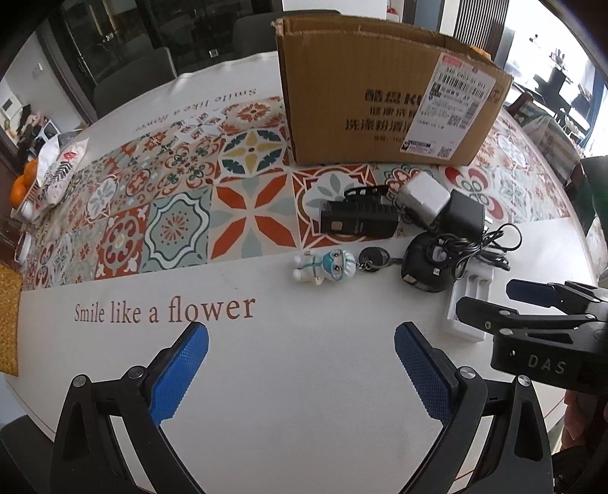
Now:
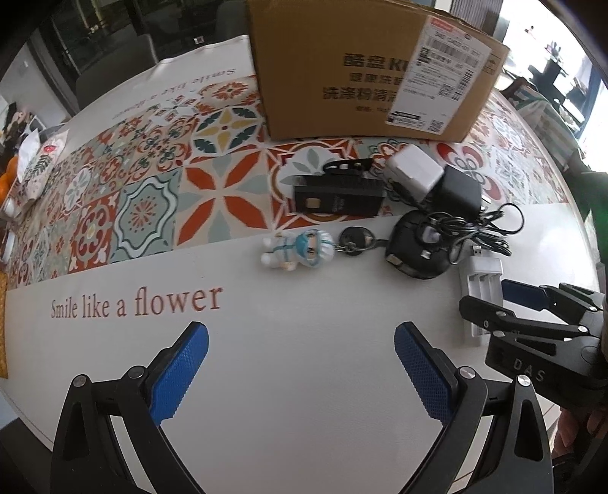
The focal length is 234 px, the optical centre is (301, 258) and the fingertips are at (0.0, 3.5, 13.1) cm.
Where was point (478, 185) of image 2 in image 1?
[481, 207]
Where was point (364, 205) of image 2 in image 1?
[381, 228]
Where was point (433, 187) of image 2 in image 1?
[441, 211]
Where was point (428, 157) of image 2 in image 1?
[437, 184]
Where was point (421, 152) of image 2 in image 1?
[431, 178]
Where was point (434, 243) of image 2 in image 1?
[441, 261]
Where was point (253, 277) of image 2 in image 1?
[283, 289]
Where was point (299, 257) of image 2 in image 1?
[326, 273]
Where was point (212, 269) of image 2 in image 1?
[245, 281]
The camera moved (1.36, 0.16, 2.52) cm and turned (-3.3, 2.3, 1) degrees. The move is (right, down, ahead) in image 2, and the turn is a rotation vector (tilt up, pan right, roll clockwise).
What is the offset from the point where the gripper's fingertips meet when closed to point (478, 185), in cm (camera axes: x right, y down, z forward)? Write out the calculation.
Match in image 1: (481, 207)
Lens distortion: too large to triangulate
Depth ≈ 16.4 cm
Right of the camera ≈ 16.5 cm
Down from the camera ≈ -6.8 cm
From the fingertips = (right, down, depth) - fingertips = (16.5, -6.8, 16.4) - (0.0, 3.5, 13.1) = (16.5, -10.3, 3.3) cm
If I closed now, would that point be between the fingertips? no
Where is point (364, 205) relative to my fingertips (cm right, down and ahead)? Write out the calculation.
Match in image 1: (381, 228)
Lens distortion: small
Without the rotation = (381, 228) rotated by (3.3, -2.3, -1) degrees = (371, 213)
Disparity in y = 213 - 205 = 8 px, too small to triangulate
Depth ≈ 17.5 cm
Right of the camera ≈ 4.9 cm
Down from the camera ≈ -4.1 cm
From the fingertips = (right, down, depth) - fingertips = (4.9, -4.1, 17.5) - (0.0, 3.5, 13.1) = (4.9, -7.6, 4.4) cm
If I closed now, would that point be between the fingertips? no
